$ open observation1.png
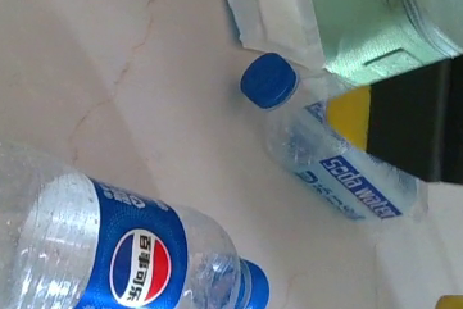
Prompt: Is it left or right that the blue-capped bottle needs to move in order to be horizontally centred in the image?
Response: right

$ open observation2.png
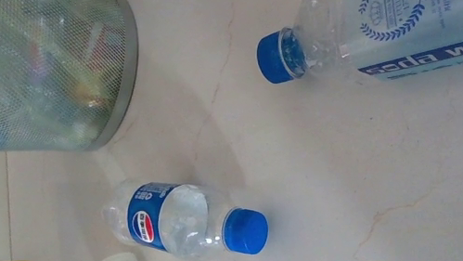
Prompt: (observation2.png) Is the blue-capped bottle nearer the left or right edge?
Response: right

